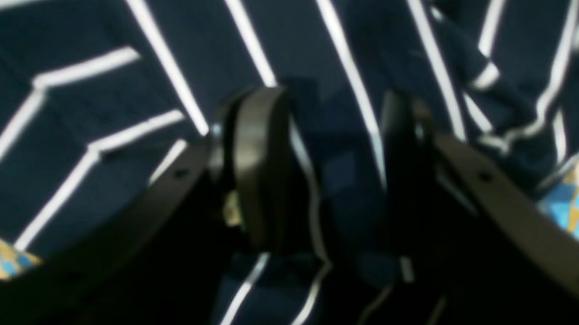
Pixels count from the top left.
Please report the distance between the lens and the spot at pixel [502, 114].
5.1 inches
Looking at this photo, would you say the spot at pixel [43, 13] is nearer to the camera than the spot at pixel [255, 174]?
no
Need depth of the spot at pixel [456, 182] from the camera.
3.1 inches
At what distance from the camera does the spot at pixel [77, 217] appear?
6.4 inches
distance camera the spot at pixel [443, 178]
3.3 inches
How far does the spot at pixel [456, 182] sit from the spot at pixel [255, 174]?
1.7 inches
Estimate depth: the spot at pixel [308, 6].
4.6 inches
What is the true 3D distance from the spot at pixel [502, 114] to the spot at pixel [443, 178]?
2.6 inches
